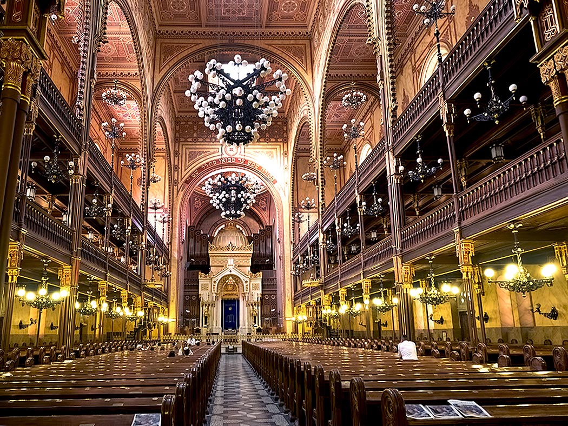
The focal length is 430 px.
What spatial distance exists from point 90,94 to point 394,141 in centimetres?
1033

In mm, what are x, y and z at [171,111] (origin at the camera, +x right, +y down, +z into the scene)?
(-8061, -7249, 30469)

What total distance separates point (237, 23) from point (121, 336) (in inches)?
793

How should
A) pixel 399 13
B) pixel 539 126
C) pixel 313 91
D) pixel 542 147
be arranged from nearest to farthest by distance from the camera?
pixel 542 147 → pixel 539 126 → pixel 399 13 → pixel 313 91

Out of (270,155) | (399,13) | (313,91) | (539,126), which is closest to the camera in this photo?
(539,126)

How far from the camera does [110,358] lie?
957cm

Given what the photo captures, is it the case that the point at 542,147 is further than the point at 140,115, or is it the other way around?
the point at 140,115

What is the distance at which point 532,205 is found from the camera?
308 inches

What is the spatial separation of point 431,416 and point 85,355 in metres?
11.2

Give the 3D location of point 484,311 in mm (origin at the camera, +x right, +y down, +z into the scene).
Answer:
(7549, 3688, 16016)

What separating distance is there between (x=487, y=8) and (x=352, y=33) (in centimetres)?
1272

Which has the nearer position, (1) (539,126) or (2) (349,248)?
(1) (539,126)

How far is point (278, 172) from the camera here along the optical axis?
32.8 m

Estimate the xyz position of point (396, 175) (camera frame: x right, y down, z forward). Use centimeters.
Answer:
(374, -125, 1420)

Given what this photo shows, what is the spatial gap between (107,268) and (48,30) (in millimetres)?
10489

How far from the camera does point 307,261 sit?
28.0m

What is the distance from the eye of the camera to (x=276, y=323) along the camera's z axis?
37156mm

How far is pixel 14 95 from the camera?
6.05m

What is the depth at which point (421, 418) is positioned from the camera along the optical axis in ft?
8.27

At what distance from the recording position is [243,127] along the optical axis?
15305 mm

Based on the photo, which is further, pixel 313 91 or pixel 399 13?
pixel 313 91

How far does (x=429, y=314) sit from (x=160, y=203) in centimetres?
2053

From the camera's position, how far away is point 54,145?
42.8 feet
